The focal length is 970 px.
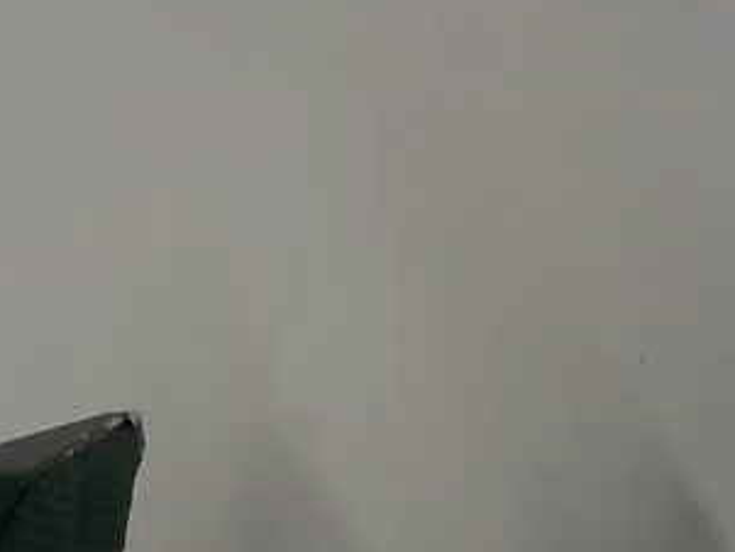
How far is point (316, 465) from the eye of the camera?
14.3cm

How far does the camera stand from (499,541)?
13.1 centimetres

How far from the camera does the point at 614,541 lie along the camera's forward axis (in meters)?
0.126

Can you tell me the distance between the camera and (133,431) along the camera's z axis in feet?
0.325

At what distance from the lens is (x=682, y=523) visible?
124mm

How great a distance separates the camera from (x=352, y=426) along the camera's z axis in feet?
0.475

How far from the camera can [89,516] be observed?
0.281 ft

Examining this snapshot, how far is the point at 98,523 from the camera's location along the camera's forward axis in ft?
0.289

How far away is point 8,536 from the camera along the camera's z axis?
6.7cm
